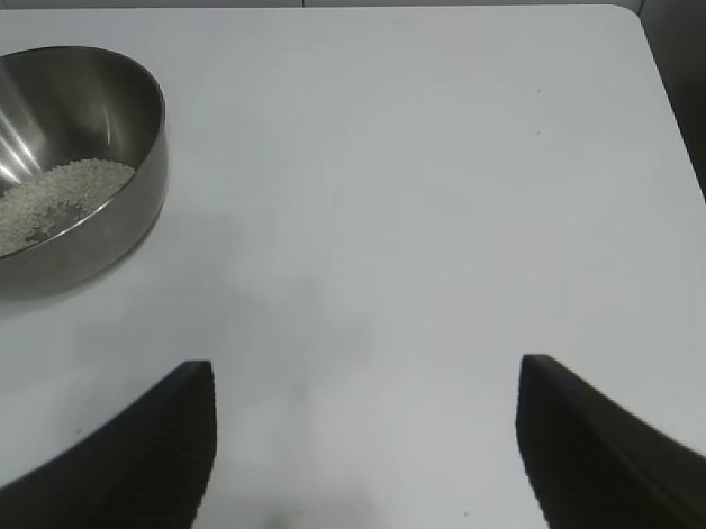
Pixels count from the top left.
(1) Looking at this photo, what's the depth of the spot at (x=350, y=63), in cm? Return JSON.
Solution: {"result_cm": 50.6}
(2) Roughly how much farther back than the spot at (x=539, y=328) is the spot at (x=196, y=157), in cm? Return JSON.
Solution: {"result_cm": 10.1}
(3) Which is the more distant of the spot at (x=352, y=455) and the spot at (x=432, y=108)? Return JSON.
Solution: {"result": "spot at (x=432, y=108)"}
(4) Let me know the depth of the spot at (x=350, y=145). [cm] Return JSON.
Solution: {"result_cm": 44.0}
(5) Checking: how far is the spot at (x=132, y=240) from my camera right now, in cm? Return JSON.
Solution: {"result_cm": 34.6}
